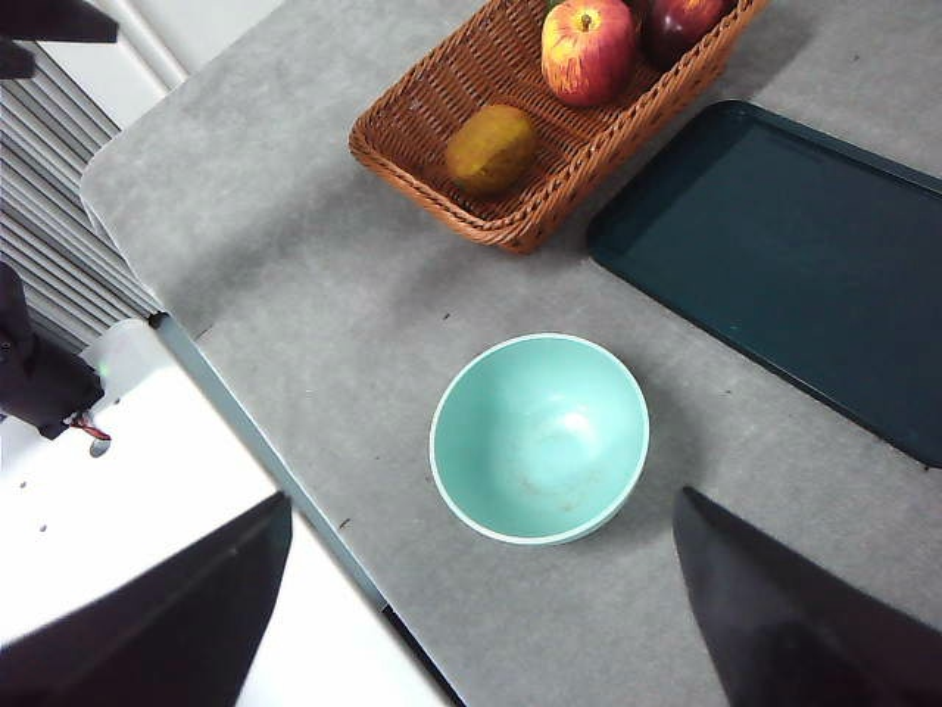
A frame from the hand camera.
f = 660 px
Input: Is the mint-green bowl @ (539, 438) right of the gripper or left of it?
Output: Right, judging by the image.
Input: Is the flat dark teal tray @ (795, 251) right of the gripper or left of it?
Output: Right, judging by the image.
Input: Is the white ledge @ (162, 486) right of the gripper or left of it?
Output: Left, judging by the image.
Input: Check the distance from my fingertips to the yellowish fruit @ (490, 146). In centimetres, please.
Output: 38.8 centimetres in a straight line.
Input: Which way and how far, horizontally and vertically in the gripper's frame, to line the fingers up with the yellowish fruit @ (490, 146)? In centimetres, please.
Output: Move the gripper 0.6 centimetres right and 3.7 centimetres up.
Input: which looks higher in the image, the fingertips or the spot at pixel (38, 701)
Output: In the image, the fingertips appear higher than the spot at pixel (38, 701).
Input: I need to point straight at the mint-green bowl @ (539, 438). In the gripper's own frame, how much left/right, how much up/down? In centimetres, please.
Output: It's 3.5 centimetres right and 12.6 centimetres down.
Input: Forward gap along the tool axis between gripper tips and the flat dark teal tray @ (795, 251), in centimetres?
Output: 30.7 centimetres or so.
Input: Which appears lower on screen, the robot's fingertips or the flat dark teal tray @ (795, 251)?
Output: The robot's fingertips are lower in the shot.
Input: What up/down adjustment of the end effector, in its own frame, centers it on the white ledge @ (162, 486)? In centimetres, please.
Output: Shift 19.1 centimetres down.
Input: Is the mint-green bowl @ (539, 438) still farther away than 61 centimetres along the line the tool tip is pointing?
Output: no
